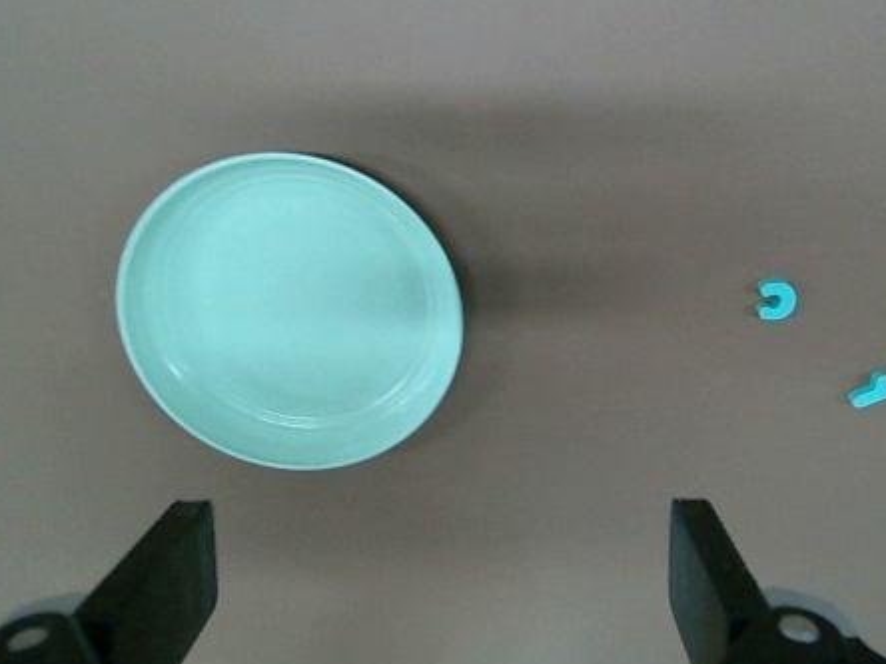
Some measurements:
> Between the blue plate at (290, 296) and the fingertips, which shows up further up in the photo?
the blue plate at (290, 296)
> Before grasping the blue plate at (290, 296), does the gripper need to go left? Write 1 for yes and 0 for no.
1
